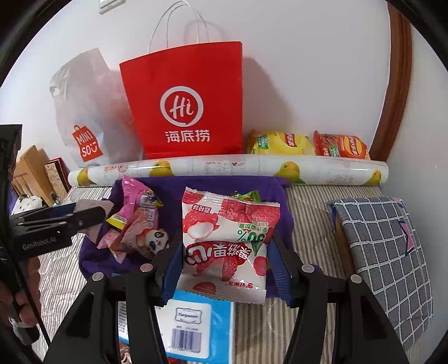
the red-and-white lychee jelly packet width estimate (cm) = 5.2
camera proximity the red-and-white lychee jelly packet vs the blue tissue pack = red-and-white lychee jelly packet
